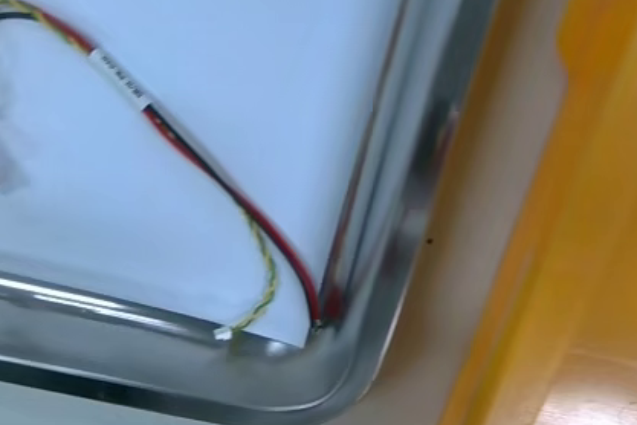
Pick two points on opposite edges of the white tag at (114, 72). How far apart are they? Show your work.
Actual span ~ 2.4 cm
Edge pixels: (93, 51), (147, 106)
Span in the image = sqrt((147 - 93)**2 + (106 - 51)**2) = 77 px
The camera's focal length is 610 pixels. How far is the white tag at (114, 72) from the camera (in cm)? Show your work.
Distance from the camera = focal length * actual span / span in the image = 610 * 2.4 / 77 = 19.0 cm
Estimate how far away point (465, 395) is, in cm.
23.4
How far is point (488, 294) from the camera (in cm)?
23.4
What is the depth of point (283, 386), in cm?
21.9
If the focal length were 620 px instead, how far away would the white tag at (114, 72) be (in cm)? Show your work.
Distance from the camera = focal length * actual span / span in the image = 620 * 2.4 / 77 = 19.3 cm
